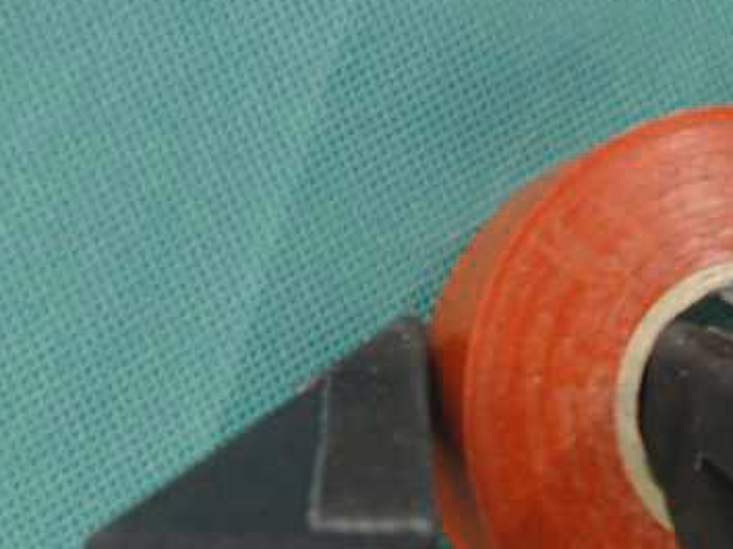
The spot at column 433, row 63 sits 17.7 centimetres from the camera.
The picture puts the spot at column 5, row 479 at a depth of 15.8 centimetres.
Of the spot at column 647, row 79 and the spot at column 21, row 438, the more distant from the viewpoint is the spot at column 647, row 79.
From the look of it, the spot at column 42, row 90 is 16.4 centimetres from the camera.
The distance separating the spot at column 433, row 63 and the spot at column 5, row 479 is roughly 7.6 centimetres.
